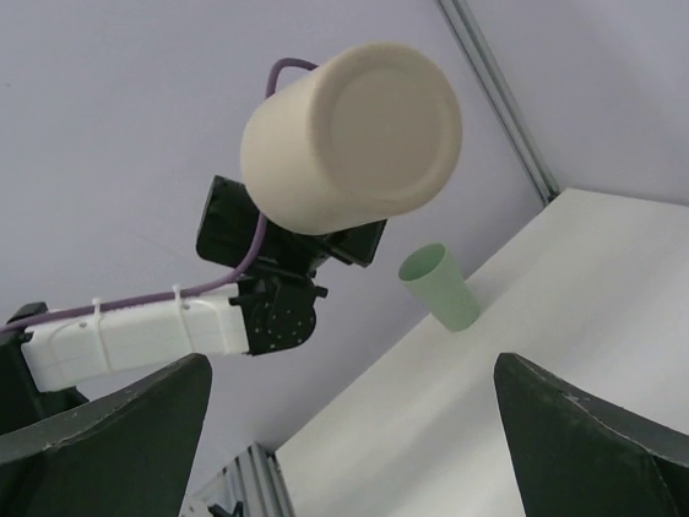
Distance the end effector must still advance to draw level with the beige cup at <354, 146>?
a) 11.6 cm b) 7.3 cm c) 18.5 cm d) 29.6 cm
b)
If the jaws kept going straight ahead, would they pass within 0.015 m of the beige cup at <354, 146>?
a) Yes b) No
b)
